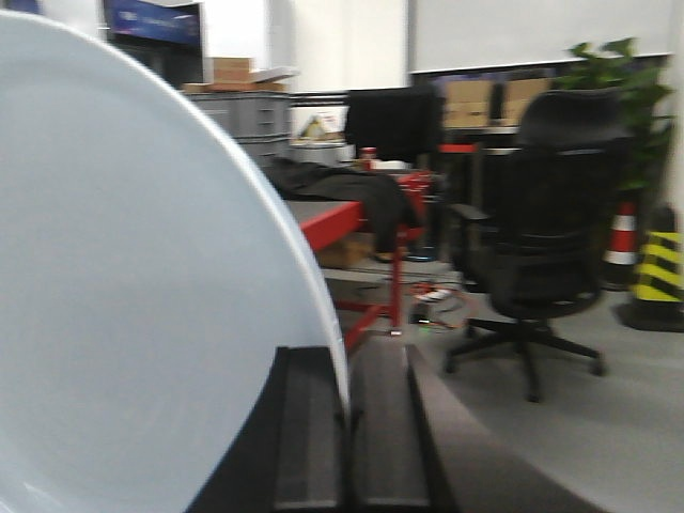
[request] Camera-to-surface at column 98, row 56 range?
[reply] 0.128 m
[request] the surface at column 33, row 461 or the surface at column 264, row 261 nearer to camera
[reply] the surface at column 264, row 261
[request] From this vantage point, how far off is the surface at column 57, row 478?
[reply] 0.162 m
